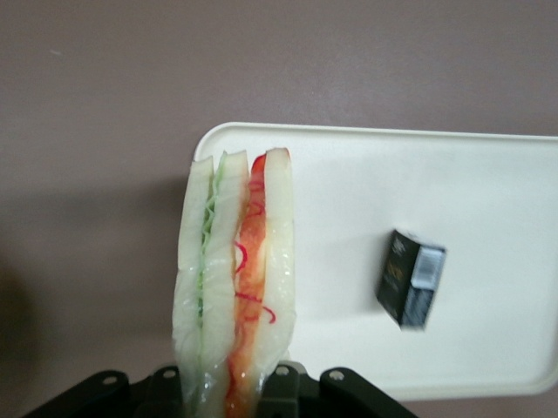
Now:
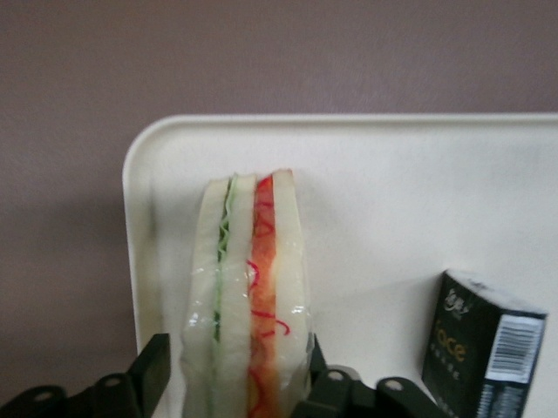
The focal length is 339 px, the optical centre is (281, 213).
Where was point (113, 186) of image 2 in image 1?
[183, 165]
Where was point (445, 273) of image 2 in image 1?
[395, 229]
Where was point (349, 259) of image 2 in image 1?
[334, 219]
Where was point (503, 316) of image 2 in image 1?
[422, 249]
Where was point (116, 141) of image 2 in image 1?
[187, 136]
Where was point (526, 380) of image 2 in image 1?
[432, 287]
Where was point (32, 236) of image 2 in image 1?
[126, 197]
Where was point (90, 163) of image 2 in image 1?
[168, 149]
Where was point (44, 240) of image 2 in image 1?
[134, 200]
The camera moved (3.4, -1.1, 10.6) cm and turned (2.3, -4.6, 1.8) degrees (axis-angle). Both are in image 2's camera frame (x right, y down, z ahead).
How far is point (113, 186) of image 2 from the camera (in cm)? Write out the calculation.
In image 1: (183, 165)
Lens distortion: small
Corrected for the turn = (183, 165) rotated by (-2.3, 4.6, -1.8) degrees = (211, 182)
Parallax in x = 211 - 113 = 98 px
Pixels from centre = 211 - 281 = -70 px
Depth = (focal length * move right - pixels from centre * move ahead) / parallax = (339 * 3.4 - (-70) * 10.6) / 98 = (1152.6 - (-742)) / 98 = 1894.6 / 98 = 19.3 cm
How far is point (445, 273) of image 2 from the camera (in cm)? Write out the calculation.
In image 1: (395, 229)
Lens distortion: small
Corrected for the turn = (395, 229) rotated by (-2.3, 4.6, -1.8) degrees = (427, 239)
Parallax in y = 239 - 273 = -34 px
Pixels from centre = 239 - 213 = 26 px
Depth = (focal length * move down - pixels from centre * move ahead) / parallax = (339 * (-1.1) - 26 * 10.6) / (-34) = (-372.9 - 275.6) / (-34) = -648.5 / (-34) = 19.1 cm
